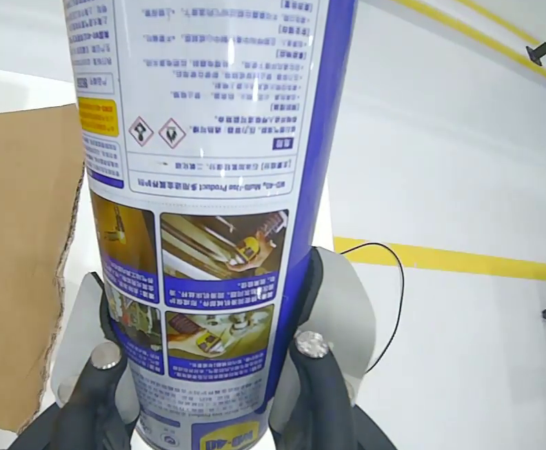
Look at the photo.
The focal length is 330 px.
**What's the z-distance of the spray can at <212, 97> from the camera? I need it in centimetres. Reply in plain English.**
Along the camera's viewing axis, the spray can at <212, 97> is 6.1 cm out.

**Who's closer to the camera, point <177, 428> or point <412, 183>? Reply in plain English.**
For point <177, 428> versus point <412, 183>, closer to the camera is point <177, 428>.

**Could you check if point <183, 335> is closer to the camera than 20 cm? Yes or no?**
Yes.

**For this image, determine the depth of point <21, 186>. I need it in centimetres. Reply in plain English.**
In camera coordinates, point <21, 186> has a depth of 21.5 cm.

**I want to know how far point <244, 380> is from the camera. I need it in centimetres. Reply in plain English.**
Point <244, 380> sits 9.0 cm from the camera.

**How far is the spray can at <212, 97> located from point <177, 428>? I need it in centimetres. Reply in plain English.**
Between the spray can at <212, 97> and point <177, 428>, the distance is 9.2 cm.

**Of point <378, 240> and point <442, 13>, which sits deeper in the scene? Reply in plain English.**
Measured from the camera, the farther of point <378, 240> and point <442, 13> is point <442, 13>.

